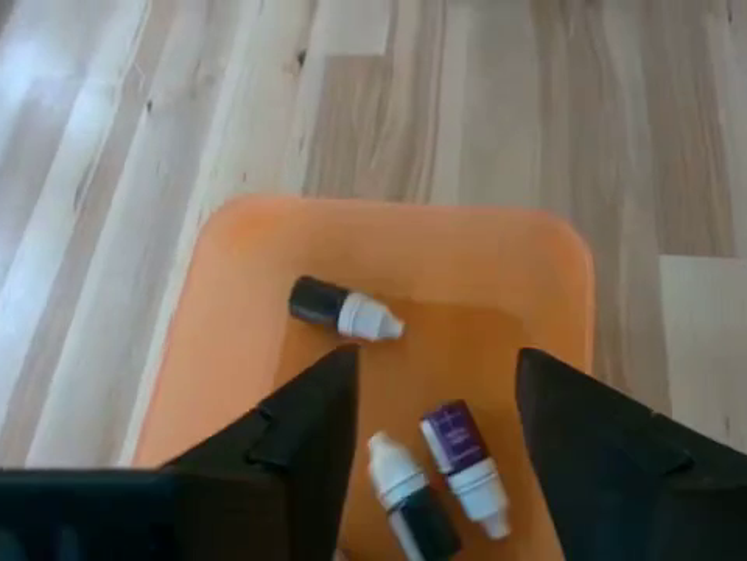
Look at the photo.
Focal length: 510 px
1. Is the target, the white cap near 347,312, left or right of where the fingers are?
left
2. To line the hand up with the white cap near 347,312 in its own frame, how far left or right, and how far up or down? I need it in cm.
3.2 to the left / 2.6 down
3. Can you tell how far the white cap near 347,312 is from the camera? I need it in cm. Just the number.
20.7
